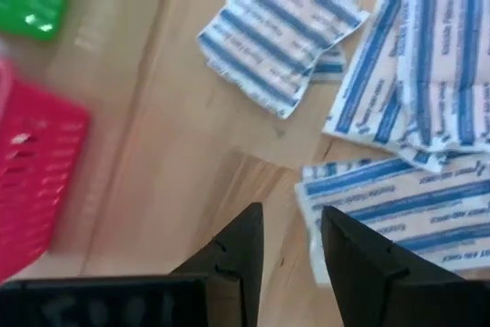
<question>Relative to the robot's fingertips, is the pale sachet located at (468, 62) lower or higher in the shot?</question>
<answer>The pale sachet located at (468, 62) is higher in the shot.</answer>
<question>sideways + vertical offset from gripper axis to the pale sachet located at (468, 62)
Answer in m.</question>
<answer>It's 0.075m right and 0.055m up in the gripper's frame.</answer>
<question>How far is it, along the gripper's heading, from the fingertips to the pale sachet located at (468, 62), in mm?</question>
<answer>About 35mm, forward only.</answer>
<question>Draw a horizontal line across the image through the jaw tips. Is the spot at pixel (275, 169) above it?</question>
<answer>Yes.</answer>
